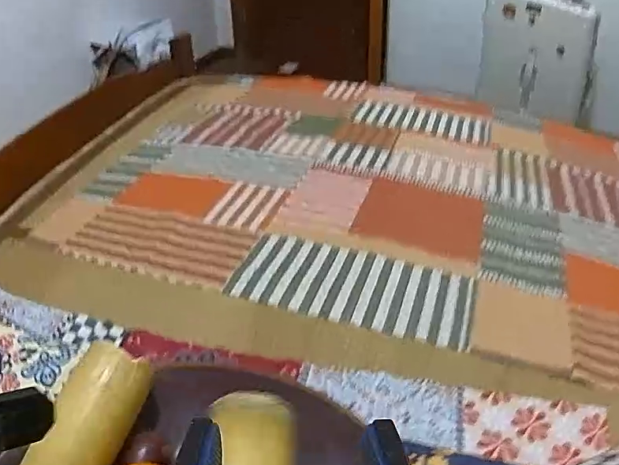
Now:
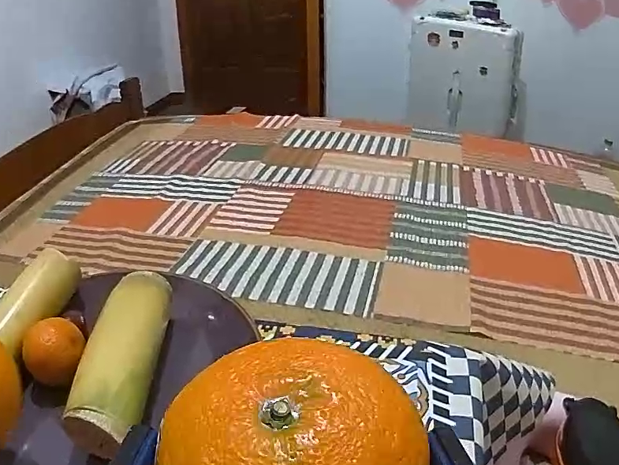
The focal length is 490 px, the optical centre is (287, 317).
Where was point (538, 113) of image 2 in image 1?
[610, 98]
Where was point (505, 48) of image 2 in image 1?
[584, 30]
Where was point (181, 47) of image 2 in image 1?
[232, 0]
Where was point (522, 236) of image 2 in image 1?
[616, 255]
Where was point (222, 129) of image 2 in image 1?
[284, 96]
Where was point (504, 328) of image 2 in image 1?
[605, 373]
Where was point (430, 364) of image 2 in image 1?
out of view
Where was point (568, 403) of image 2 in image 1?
out of view
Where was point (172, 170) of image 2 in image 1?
[231, 142]
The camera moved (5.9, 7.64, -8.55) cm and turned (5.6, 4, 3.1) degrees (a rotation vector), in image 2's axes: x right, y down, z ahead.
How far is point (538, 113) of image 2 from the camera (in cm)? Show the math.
In image 1: (610, 98)
Lens distortion: too large to triangulate
Estimated depth ≈ 170.6 cm
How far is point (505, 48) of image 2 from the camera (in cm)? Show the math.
In image 1: (584, 30)
Lens distortion: too large to triangulate
Estimated depth ≈ 128.9 cm
